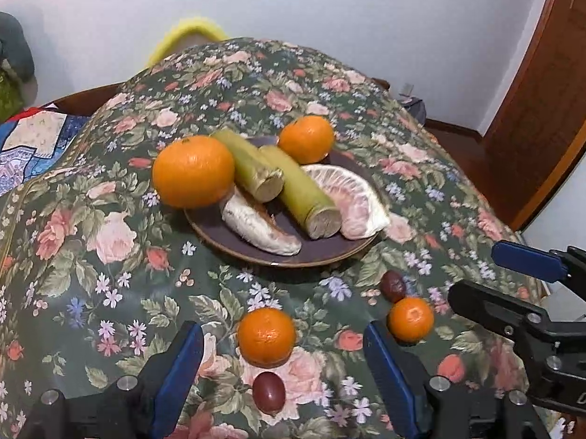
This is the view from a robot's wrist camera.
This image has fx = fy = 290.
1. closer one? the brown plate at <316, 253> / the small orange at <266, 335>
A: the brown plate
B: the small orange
B
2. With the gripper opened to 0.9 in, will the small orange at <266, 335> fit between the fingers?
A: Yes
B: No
B
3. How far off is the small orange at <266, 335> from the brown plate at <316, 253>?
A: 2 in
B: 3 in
B
